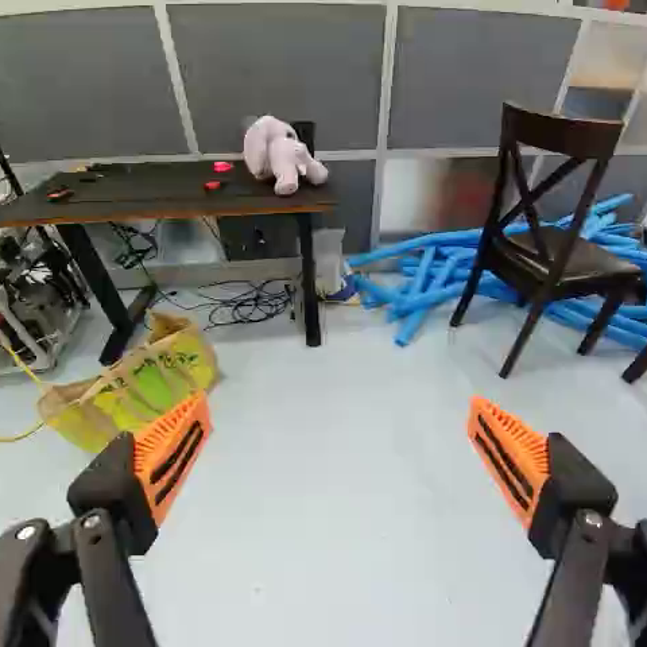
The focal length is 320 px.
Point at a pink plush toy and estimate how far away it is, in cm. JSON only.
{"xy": [283, 155], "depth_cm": 105.2}
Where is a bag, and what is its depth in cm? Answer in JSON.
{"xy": [126, 398], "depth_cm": 99.3}
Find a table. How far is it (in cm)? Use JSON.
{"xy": [152, 202], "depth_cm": 102.7}
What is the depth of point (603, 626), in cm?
70.7
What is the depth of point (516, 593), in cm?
77.9
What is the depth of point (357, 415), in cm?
118.4
